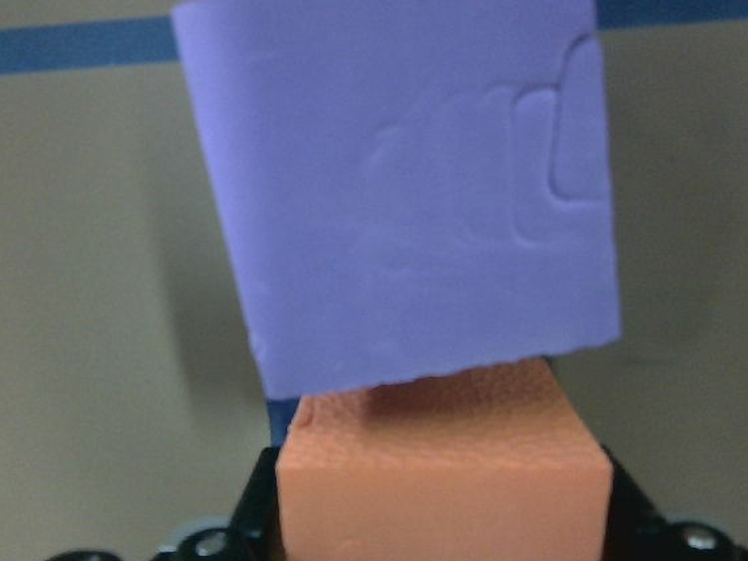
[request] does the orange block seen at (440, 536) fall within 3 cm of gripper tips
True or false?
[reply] False
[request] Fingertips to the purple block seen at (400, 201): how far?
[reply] Approx. 8.8 cm
